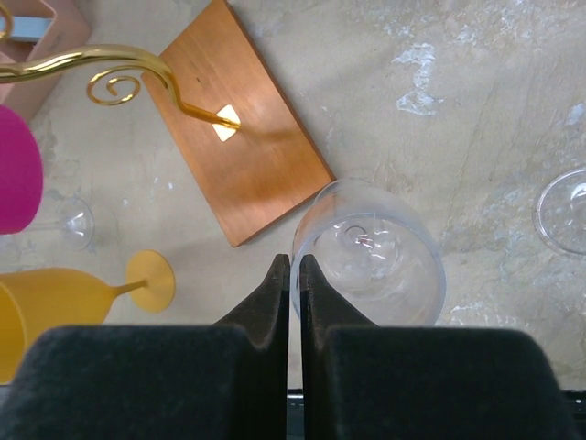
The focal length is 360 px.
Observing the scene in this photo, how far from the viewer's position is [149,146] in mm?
406

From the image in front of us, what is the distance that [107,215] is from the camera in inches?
17.31

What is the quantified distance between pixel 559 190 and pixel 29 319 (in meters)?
0.402

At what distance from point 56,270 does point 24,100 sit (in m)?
0.279

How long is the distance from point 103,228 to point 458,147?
40.9cm

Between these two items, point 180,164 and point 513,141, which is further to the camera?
point 180,164

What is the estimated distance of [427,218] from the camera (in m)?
0.302

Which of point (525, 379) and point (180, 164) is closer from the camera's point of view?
point (525, 379)

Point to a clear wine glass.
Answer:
(371, 252)

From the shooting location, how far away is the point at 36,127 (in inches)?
18.74

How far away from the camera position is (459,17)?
11.10 inches

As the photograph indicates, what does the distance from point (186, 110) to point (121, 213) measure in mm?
207

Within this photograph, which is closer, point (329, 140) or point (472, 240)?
point (472, 240)

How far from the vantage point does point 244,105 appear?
335 mm

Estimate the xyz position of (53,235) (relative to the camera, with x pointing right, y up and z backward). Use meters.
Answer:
(-0.331, -0.014, -0.479)

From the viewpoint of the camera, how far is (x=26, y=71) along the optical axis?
0.187 meters

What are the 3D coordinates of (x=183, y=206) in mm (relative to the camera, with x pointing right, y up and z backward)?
(-127, 20, -395)

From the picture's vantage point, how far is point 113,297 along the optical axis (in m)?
0.355
